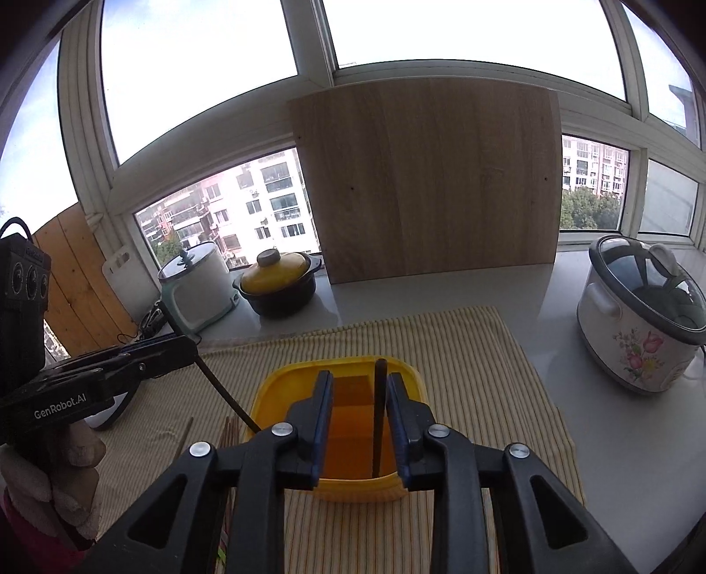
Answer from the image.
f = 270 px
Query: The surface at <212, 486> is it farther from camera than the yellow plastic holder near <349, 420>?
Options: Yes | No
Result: No
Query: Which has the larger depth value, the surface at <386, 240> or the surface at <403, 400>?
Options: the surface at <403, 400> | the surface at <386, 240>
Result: the surface at <386, 240>
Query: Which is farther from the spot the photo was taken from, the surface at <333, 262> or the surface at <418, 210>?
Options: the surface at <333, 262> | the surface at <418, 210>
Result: the surface at <333, 262>
